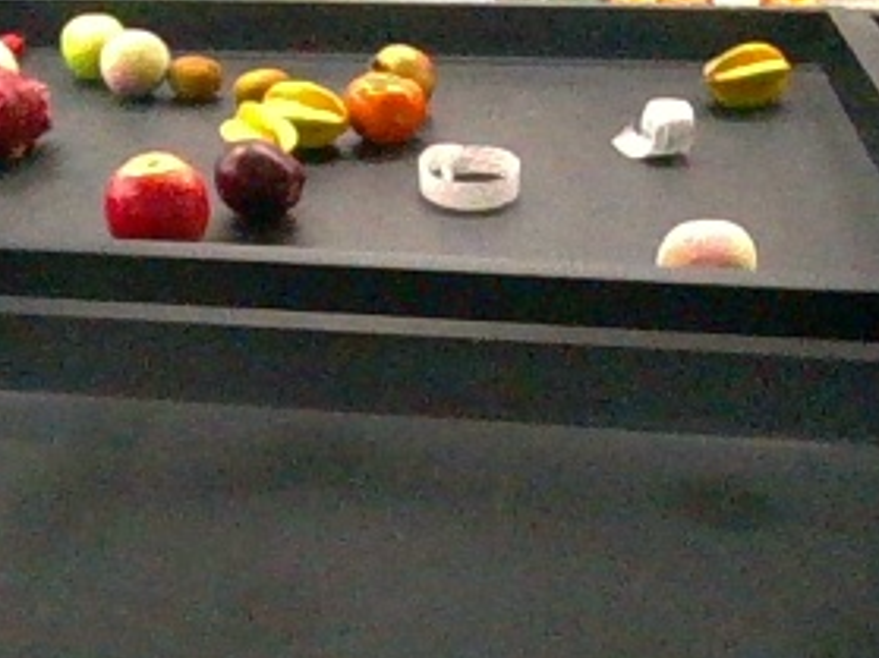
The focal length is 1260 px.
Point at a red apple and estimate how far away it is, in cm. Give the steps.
Pixel: (155, 196)
Opposite edges: (105, 196), (209, 196)
Span in the image = 209 - 105 = 104 px
Real span ≈ 9.1 cm
Depth = focal length * real span / span in the image = 1260 * 9.1 / 104 = 110.2 cm
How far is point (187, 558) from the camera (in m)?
0.759
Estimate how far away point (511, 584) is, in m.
0.734
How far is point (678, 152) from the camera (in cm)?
127.9
